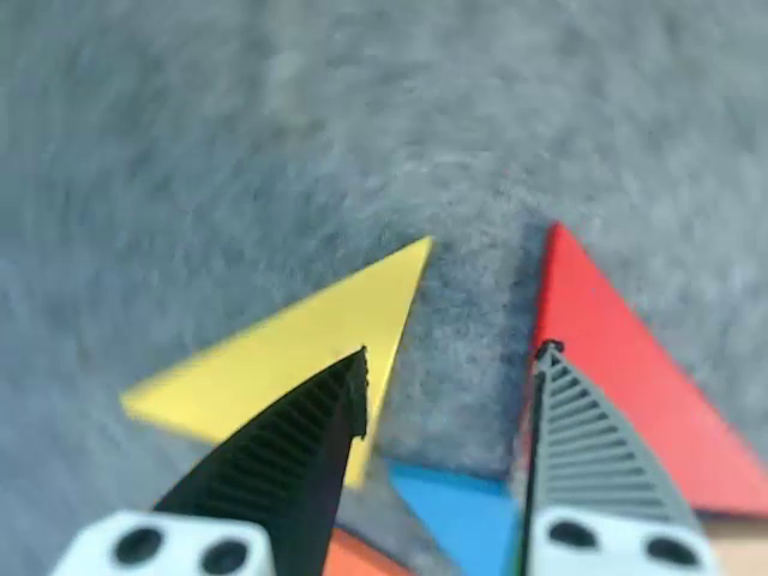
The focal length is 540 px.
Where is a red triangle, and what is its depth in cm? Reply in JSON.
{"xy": [612, 361], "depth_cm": 12.9}
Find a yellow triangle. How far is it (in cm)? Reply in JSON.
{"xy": [289, 348], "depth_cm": 13.9}
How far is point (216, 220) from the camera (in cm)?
14.4
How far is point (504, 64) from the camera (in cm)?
13.2
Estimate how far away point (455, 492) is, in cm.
13.7
